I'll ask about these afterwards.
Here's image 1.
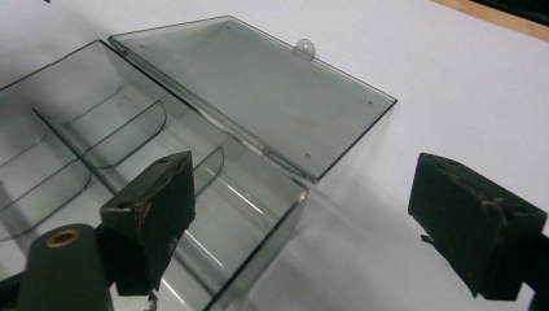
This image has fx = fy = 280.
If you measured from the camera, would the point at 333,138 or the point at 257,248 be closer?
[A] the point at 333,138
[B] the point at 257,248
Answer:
B
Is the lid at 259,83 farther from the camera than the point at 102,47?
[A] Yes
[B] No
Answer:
A
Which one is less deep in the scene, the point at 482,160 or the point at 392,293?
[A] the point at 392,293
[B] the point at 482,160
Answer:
A
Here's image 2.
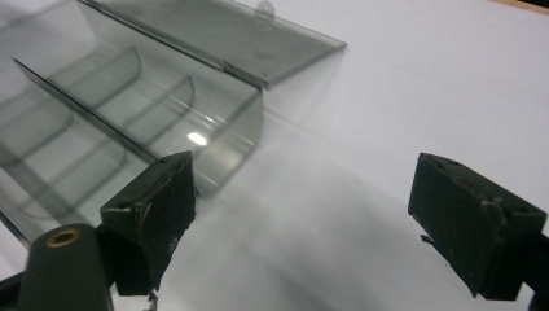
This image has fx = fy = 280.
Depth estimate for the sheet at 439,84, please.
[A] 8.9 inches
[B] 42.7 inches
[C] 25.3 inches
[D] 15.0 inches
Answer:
A
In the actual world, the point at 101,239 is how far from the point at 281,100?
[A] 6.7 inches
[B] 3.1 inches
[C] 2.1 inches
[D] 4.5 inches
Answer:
A
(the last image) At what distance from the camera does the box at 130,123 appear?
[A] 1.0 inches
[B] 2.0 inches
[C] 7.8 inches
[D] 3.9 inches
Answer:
C
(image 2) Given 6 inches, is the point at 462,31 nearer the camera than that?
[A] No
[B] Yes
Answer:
A
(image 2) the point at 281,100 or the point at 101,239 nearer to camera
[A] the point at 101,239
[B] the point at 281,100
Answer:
A
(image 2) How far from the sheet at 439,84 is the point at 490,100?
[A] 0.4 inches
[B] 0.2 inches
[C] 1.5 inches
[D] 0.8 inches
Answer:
C
